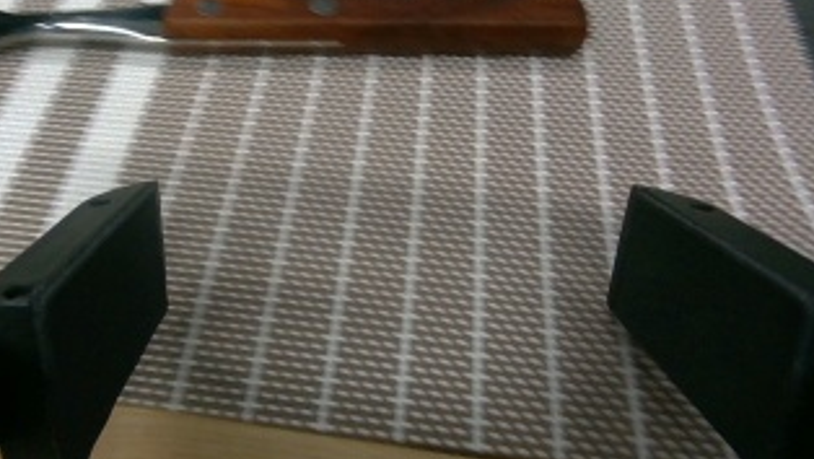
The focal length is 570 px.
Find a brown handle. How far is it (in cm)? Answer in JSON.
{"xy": [483, 19], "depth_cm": 12.9}
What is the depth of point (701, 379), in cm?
7.3
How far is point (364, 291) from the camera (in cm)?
10.6
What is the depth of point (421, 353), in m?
0.100
